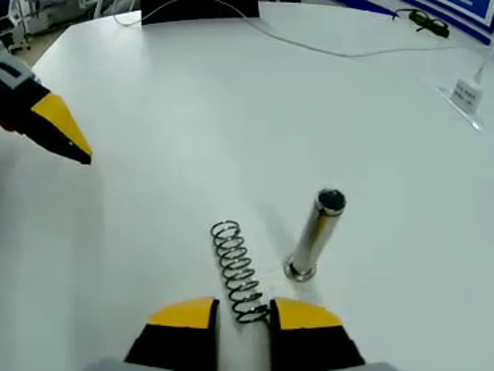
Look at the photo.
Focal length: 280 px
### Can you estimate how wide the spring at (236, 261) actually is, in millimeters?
About 17 millimeters

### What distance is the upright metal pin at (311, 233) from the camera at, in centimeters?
About 10.7 centimeters

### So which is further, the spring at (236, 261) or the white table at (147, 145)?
The white table

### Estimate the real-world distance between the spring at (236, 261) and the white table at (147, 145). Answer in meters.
About 0.114 meters

